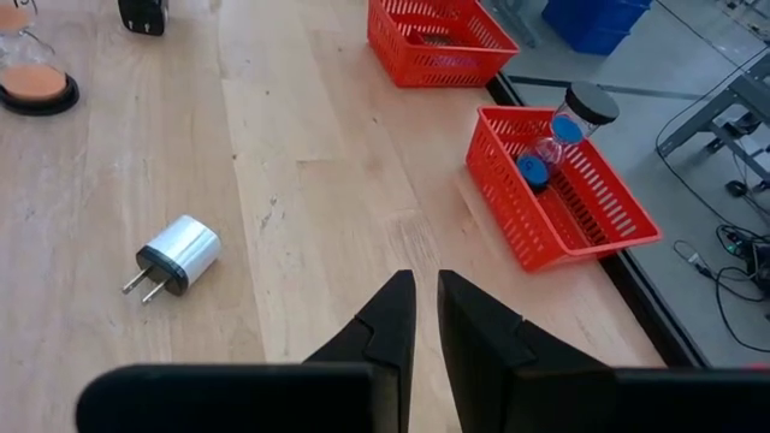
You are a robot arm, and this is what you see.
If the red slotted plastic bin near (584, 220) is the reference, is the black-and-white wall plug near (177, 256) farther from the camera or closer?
Closer
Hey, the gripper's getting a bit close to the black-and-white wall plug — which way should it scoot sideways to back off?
Right
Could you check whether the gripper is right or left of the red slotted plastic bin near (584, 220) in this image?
Left
